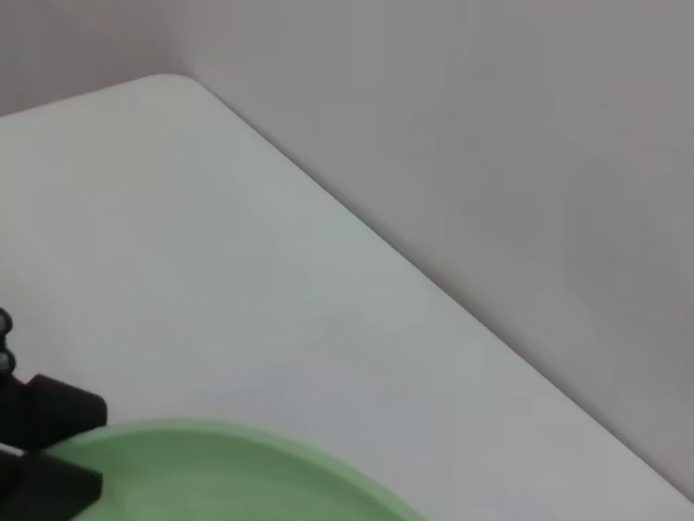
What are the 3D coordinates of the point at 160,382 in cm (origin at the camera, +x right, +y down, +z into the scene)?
(-10.1, 6.6, 53.3)

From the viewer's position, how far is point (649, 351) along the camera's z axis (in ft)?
1.633

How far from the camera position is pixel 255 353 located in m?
0.556

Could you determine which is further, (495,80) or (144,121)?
(144,121)

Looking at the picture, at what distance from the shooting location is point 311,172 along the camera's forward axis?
2.279ft

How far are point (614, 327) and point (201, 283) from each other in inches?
9.55

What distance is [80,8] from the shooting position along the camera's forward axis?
0.876 metres

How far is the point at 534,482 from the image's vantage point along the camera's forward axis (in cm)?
50.6

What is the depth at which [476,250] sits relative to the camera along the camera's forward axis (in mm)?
578

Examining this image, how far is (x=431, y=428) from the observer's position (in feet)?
1.728

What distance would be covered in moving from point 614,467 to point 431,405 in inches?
3.92

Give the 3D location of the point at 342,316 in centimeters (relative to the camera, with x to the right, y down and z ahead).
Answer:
(-0.3, 3.3, 58.5)

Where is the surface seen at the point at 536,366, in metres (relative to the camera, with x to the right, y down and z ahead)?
(0.110, 0.062, 0.574)

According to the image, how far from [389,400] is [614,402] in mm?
120

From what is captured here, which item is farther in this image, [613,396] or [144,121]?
[144,121]

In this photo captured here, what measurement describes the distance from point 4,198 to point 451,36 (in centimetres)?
31.7

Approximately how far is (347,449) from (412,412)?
0.045 metres

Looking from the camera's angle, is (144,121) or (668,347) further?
(144,121)

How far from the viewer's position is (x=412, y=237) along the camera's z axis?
24.60 inches

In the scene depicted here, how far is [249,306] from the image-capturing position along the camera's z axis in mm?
586

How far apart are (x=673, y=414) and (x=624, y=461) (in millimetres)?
41
